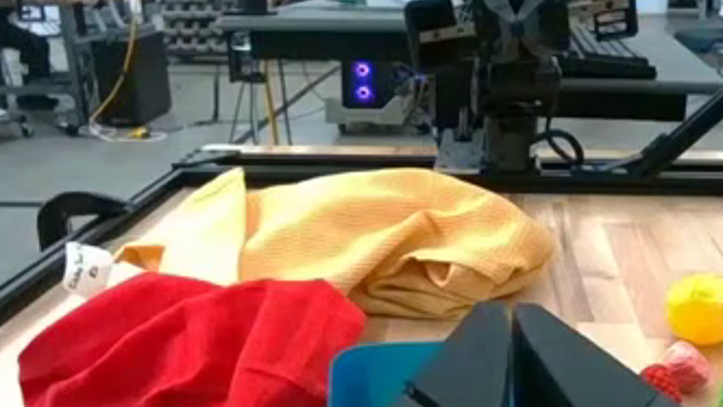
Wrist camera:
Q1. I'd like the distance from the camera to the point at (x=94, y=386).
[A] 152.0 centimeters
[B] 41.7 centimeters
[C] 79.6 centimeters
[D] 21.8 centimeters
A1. [B] 41.7 centimeters

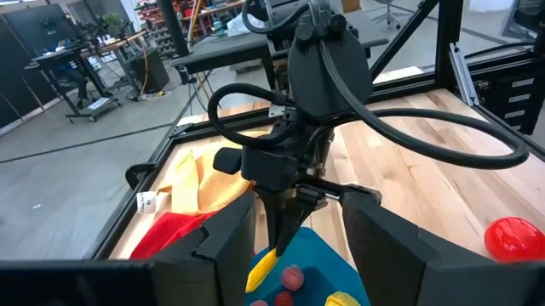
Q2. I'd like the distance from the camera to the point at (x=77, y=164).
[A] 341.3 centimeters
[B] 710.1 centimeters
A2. [A] 341.3 centimeters

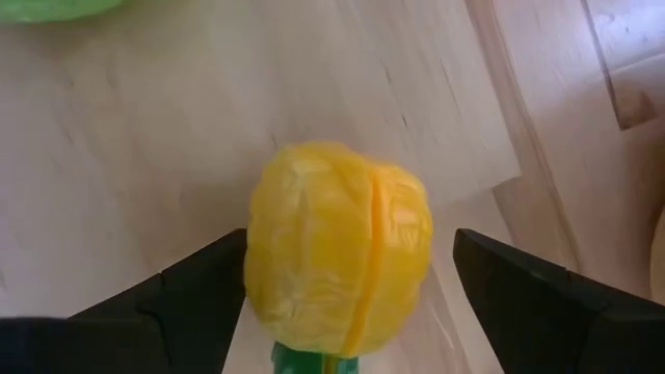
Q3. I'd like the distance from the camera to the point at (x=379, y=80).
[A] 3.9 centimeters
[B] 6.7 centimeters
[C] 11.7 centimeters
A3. [C] 11.7 centimeters

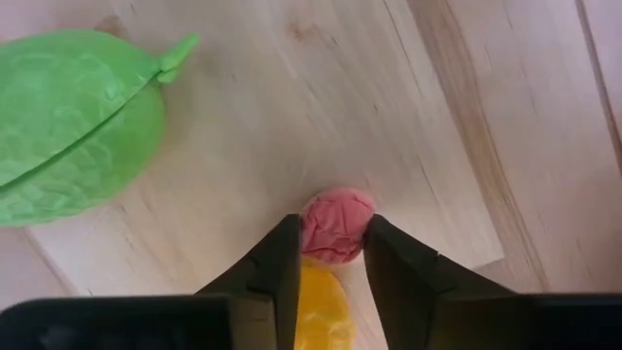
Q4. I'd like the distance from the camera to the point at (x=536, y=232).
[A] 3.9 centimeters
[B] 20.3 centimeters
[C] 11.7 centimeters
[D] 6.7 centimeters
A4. [C] 11.7 centimeters

